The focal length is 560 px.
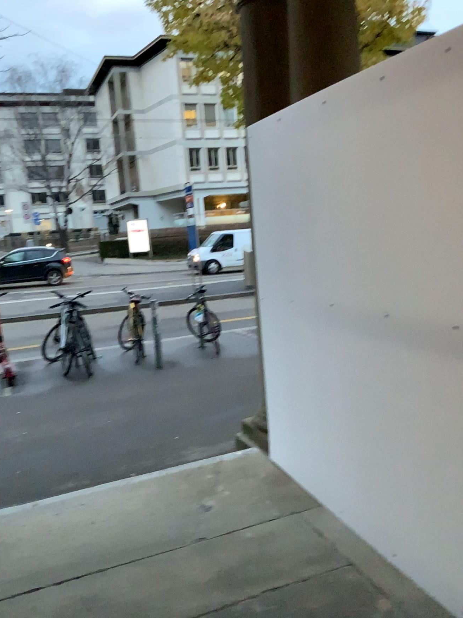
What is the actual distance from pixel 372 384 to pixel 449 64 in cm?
133

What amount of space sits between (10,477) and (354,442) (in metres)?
2.75

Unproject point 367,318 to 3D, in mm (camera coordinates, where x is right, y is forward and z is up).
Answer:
(608, 2510, -43)

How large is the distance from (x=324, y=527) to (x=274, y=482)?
572 millimetres

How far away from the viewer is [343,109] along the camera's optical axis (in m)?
2.48

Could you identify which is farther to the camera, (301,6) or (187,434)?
(187,434)

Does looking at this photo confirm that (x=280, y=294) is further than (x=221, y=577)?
Yes

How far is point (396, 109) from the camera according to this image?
7.03ft

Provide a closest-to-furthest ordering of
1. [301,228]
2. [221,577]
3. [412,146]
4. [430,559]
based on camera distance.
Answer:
[412,146]
[430,559]
[221,577]
[301,228]

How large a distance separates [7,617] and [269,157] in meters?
2.58

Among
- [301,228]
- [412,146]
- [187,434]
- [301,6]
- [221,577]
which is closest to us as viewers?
[412,146]

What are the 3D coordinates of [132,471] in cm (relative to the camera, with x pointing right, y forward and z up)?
(-75, 422, -122)

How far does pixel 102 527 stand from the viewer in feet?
9.65

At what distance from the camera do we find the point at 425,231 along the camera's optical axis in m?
2.08

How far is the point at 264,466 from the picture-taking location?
352 centimetres

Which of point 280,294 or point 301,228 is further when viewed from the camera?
point 280,294

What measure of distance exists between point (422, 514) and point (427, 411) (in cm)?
44

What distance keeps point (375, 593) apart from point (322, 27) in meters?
2.77

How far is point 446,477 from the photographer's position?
2.12m

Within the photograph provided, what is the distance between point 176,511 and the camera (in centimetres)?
303

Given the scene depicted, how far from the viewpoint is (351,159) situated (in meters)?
2.46

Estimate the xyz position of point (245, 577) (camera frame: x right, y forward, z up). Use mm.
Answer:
(62, 2427, -1160)

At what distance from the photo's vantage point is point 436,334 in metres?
2.10
